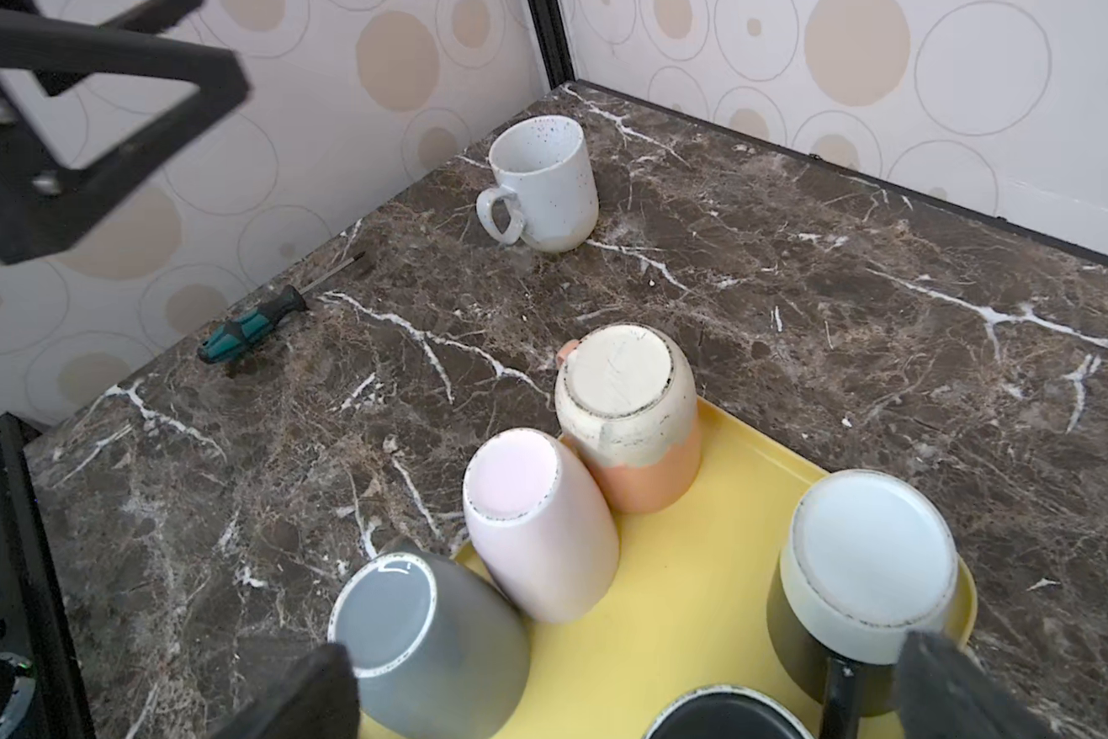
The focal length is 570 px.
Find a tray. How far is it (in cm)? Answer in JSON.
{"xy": [671, 635], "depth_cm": 33.3}
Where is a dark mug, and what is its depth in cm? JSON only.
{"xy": [862, 586], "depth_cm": 23.7}
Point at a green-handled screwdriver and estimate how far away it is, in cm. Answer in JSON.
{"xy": [246, 330], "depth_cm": 53.9}
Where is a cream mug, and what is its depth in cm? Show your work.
Location: (565, 189)
Edges: (537, 117), (537, 249)
Span in pixels = 249 − 117 = 132 px
True span ≈ 12.2 cm
Distance from the camera = focal length × true span ÷ span in pixels = 570 × 12.2 ÷ 132 = 52.7 cm
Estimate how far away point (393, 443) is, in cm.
45.7
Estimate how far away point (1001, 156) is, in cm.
50.3
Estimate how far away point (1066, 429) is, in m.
0.37
